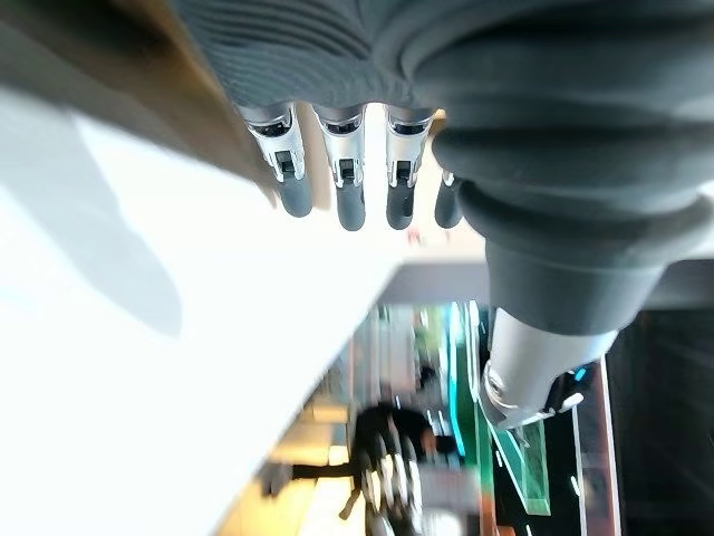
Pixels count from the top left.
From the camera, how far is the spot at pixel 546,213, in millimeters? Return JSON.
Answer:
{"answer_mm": 83}
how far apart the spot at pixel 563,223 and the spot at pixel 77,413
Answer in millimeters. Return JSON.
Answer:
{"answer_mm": 133}
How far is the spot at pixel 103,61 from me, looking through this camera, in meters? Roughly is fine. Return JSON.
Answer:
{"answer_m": 0.09}
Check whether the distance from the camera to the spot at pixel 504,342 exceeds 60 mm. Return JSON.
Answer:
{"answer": true}
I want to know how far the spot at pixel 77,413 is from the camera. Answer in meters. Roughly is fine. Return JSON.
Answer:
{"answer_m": 0.09}
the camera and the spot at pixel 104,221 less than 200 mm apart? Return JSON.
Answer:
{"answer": true}
